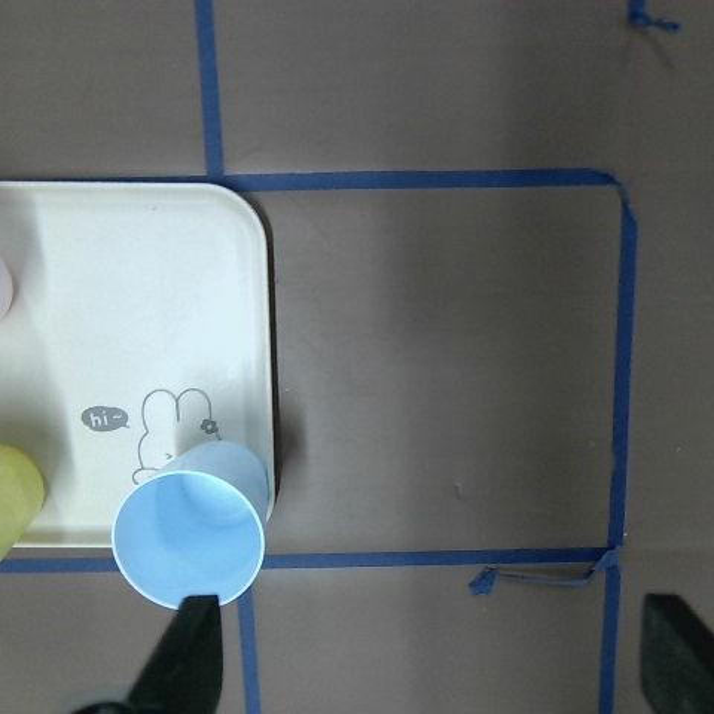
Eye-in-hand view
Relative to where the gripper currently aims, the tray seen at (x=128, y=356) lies 16.7 centimeters to the left and 3.1 centimeters up.
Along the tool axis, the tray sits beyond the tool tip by 25.6 centimeters.
